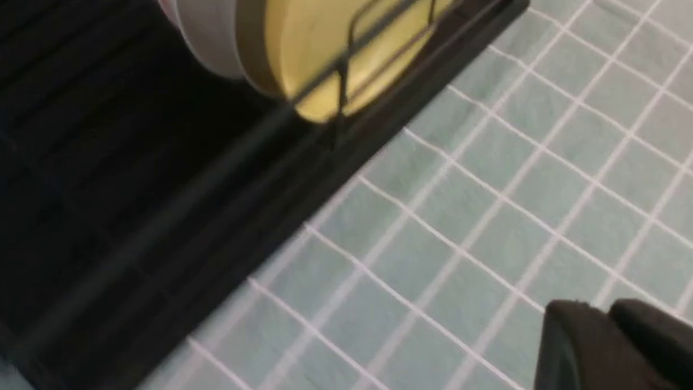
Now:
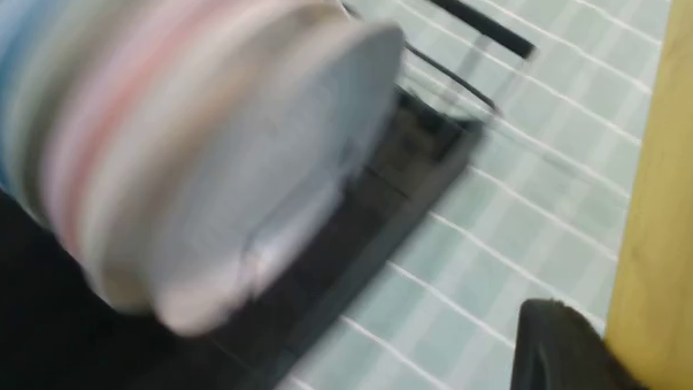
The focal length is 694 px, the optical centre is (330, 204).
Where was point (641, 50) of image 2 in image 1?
out of view
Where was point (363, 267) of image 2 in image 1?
[422, 87]
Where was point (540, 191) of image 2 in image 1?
[599, 29]
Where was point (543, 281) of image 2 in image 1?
[596, 104]
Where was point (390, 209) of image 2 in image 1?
[450, 39]
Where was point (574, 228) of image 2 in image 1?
[631, 60]
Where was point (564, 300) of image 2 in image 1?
[617, 121]
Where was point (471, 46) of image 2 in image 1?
out of view
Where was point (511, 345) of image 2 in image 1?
[561, 156]
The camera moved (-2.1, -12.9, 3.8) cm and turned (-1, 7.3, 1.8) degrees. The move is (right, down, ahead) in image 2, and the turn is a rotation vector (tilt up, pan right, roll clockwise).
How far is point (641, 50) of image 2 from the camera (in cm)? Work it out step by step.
Match in image 1: out of view, so can't triangulate
Depth: about 53.8 cm
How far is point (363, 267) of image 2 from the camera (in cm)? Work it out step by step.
Match in image 1: (422, 87)
Lens distortion: small
Without the rotation = (422, 87) rotated by (1, -7.3, -1.8) degrees = (329, 74)
Shift in y = 74 - 267 = -193 px
Pixels from centre = 74 - 204 = -130 px
Depth = (focal length * move down - pixels from centre * move ahead) / shift = (694 * (-12.9) - (-130) * 3.8) / (-193) = (-8952.6 - (-494)) / (-193) = -8458.6 / (-193) = 43.8 cm
